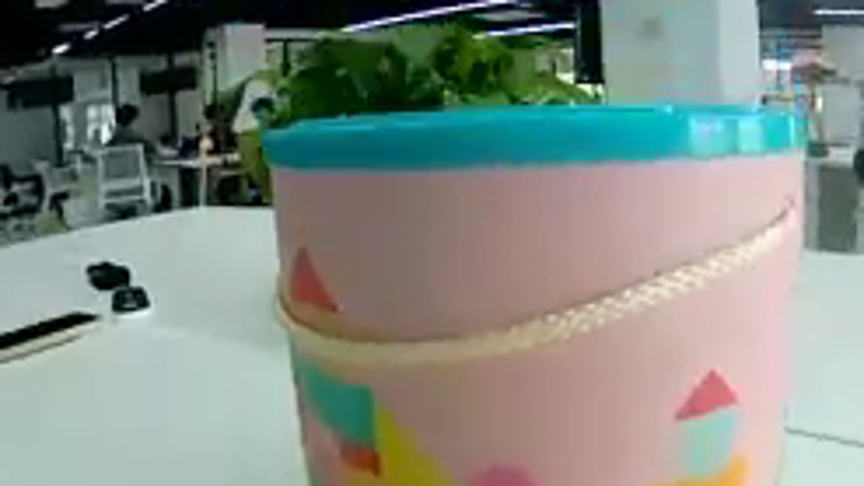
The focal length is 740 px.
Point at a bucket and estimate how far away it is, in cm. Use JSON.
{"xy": [533, 295], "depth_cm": 18.7}
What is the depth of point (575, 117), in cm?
17.6
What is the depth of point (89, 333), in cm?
75.7
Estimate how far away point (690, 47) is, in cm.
485.5
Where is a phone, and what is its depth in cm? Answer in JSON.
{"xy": [61, 330], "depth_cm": 73.3}
